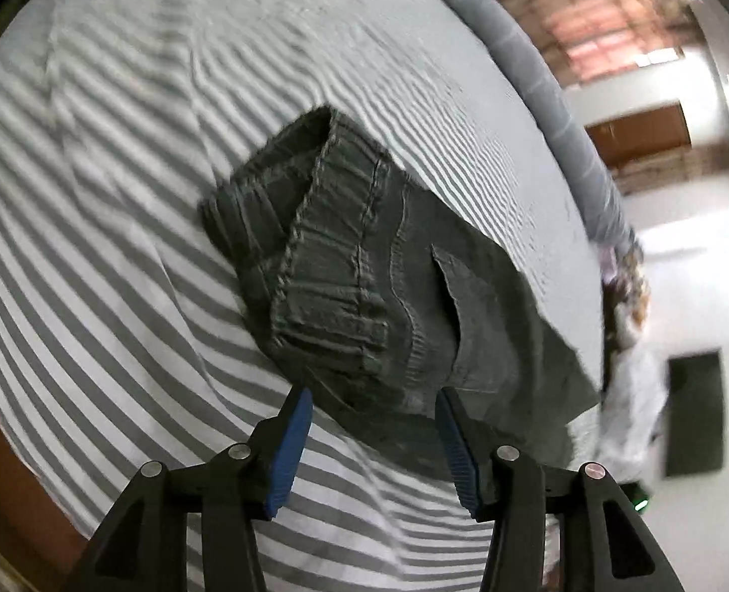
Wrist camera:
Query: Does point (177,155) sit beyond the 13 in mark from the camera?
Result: Nope
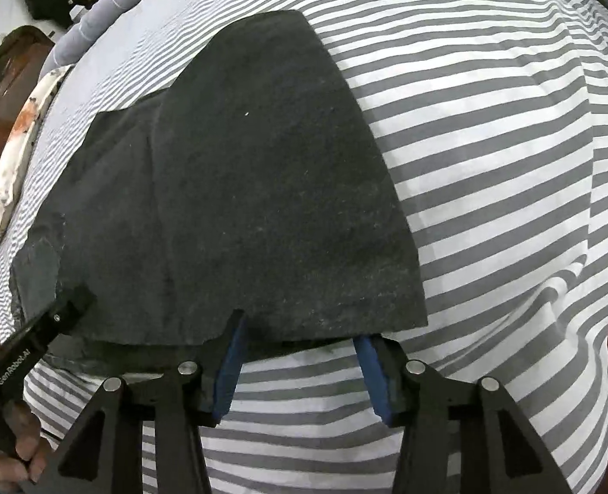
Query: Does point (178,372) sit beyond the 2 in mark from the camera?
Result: Yep
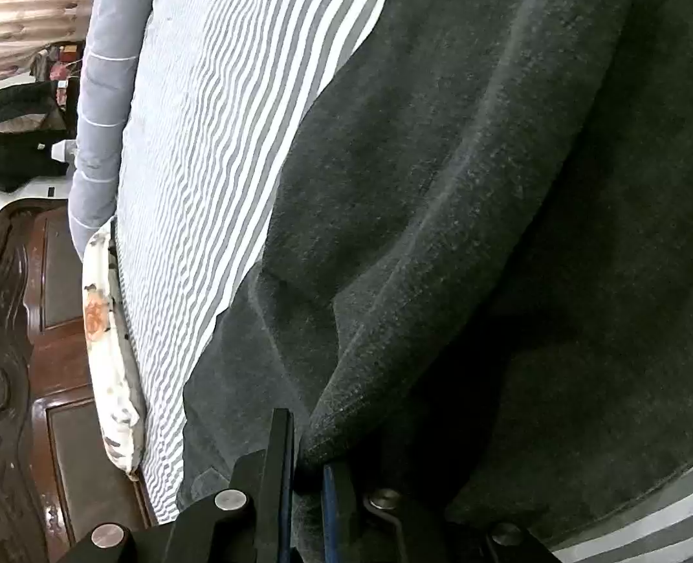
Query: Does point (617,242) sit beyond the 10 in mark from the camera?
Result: Nope
